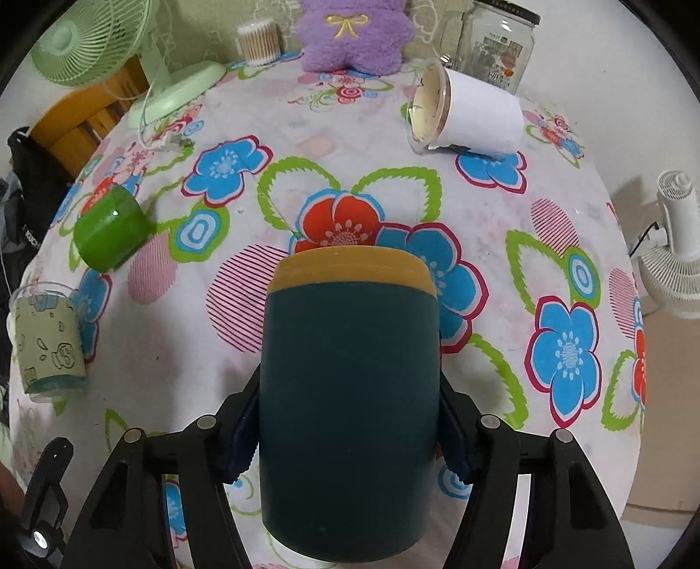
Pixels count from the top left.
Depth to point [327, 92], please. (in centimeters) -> 22 centimeters.
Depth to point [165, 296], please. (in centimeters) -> 14 centimeters.
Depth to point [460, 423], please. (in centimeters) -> 7 centimeters.
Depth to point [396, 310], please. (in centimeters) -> 8 centimeters.
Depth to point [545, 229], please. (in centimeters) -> 16 centimeters.
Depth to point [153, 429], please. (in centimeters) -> 12 centimeters.
